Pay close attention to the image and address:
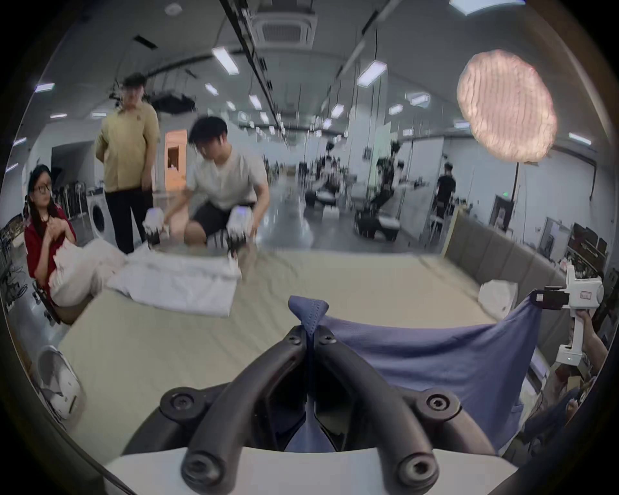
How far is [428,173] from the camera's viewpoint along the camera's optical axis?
238.9cm

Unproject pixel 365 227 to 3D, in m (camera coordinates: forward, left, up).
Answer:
(2.641, -0.830, 0.309)

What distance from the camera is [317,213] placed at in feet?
12.288

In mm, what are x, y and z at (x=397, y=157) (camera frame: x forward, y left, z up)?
(2351, -1338, 1383)

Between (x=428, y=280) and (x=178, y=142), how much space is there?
25.217 ft

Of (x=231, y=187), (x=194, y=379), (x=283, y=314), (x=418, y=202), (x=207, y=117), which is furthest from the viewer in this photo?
(x=418, y=202)

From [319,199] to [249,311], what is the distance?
3.583 m

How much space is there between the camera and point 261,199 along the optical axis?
3.460ft

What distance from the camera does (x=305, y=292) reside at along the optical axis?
67.9 cm

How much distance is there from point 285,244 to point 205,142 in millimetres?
1654

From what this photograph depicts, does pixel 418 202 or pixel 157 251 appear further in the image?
pixel 418 202

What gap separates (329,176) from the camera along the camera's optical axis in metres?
3.899

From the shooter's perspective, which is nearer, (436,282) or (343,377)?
(343,377)

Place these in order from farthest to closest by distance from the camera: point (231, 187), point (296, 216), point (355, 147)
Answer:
1. point (355, 147)
2. point (296, 216)
3. point (231, 187)

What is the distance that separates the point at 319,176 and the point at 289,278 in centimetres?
366.1

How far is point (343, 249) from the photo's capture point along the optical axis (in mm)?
2336

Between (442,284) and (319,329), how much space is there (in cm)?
100.4

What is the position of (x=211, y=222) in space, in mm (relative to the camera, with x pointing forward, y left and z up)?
(1073, 643, 166)

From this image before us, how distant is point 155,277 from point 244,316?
472 mm

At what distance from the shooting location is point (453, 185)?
10.466 ft

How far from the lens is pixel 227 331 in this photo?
1.516 feet

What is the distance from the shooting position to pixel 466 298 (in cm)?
68.7

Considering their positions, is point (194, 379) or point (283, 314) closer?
point (194, 379)
